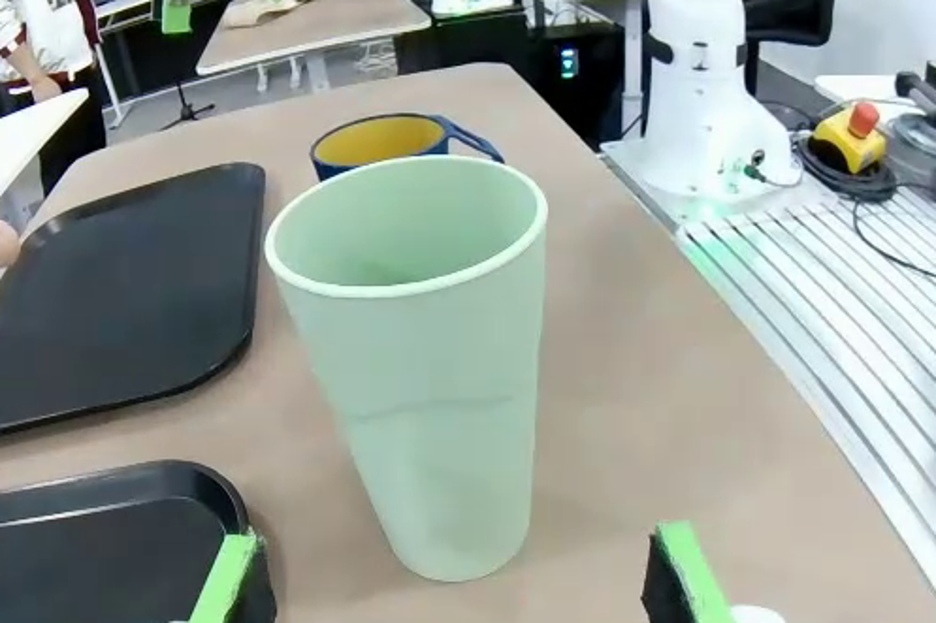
**How wide must the gripper open to fit around the mint-green tumbler at <407, 262> (millimetres)?**
Approximately 73 mm.

**Along the viewing direction, how far away is the mint-green tumbler at <407, 262> (millimetres)?**
Approximately 254 mm.

**Checking: how far is the black tray at <123, 307> from my camera right now (millimetres)?**
Approximately 483 mm.

